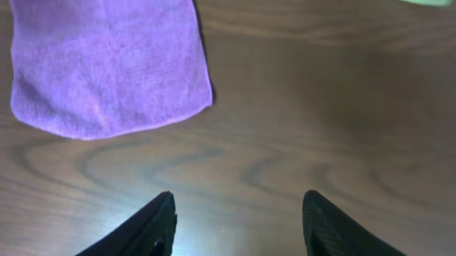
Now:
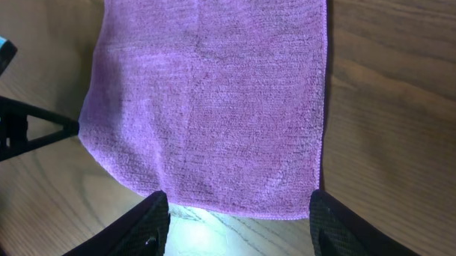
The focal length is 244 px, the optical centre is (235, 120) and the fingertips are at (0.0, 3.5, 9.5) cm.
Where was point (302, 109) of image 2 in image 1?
[190, 49]
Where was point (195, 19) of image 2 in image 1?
[102, 12]
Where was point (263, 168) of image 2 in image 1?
[176, 89]
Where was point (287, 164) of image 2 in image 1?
[190, 81]
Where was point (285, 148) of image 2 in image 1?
[186, 73]
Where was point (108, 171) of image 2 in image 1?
[54, 130]
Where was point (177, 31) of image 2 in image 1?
[90, 21]
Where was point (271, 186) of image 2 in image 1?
[183, 97]
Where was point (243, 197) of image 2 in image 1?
[168, 110]
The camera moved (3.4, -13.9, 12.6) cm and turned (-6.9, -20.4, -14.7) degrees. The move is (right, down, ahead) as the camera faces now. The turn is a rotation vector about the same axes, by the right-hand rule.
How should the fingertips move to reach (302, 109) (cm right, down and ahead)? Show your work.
Same point in image 1: (190, 49)
Lens distortion: small
Without the rotation = (190, 49) rotated by (6.9, 20.4, 14.7) degrees = (302, 17)
Parallax in y = 17 - 109 = -92 px
Pixels from centre = 17 - 120 = -103 px
Depth = (focal length * move down - pixels from centre * move ahead) / parallax = (244 * (-13.9) - (-103) * 12.6) / (-92) = (-3391.6 - (-1297.8)) / (-92) = -2093.8 / (-92) = 22.8 cm
Right of the camera = (x - centre x) * depth / focal length = (302 - 235) * 22.8 / 244 = 6.3 cm
Down from the camera = (y - centre y) * depth / focal length = (109 - 120) * 22.8 / 244 = -1.0 cm
From the fingertips = (right, down, depth) - fingertips = (6.3, -1.0, 22.8) - (0.0, 3.5, 9.5) = (6.3, -4.5, 13.3) cm
Between the fingers? no
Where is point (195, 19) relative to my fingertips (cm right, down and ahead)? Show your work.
Same point in image 1: (102, 12)
Lens distortion: small
Without the rotation = (102, 12) rotated by (6.9, 20.4, 14.7) degrees = (227, -31)
Parallax in y = -31 - 19 = -50 px
Pixels from centre = -31 - 120 = -151 px
Depth = (focal length * move down - pixels from centre * move ahead) / parallax = (244 * (-13.9) - (-151) * 12.6) / (-50) = (-3391.6 - (-1902.6)) / (-50) = -1489 / (-50) = 29.8 cm
Right of the camera = (x - centre x) * depth / focal length = (195 - 235) * 29.8 / 244 = -4.9 cm
Down from the camera = (y - centre y) * depth / focal length = (19 - 120) * 29.8 / 244 = -12.3 cm
From the fingertips = (right, down, depth) - fingertips = (-4.9, -12.3, 29.8) - (0.0, 3.5, 9.5) = (-4.9, -15.8, 20.3) cm
Between the fingers? no
